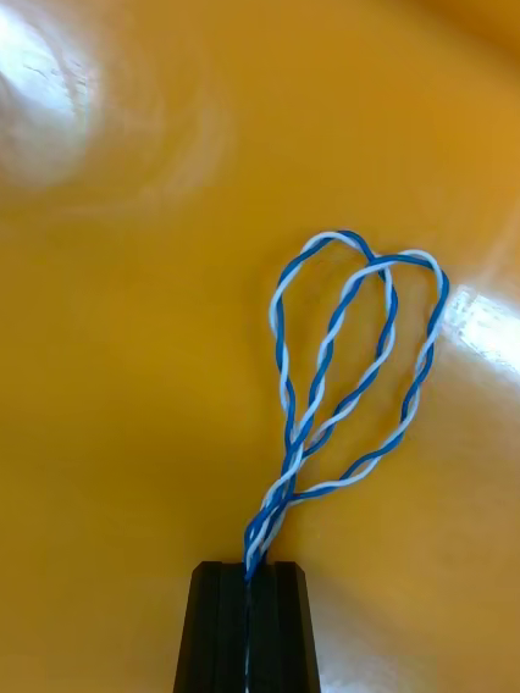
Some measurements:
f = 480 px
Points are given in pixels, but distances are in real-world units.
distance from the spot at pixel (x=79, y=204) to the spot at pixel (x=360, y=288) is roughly six centimetres
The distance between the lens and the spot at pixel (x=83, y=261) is nine centimetres.
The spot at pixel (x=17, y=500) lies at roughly ten centimetres from the camera.
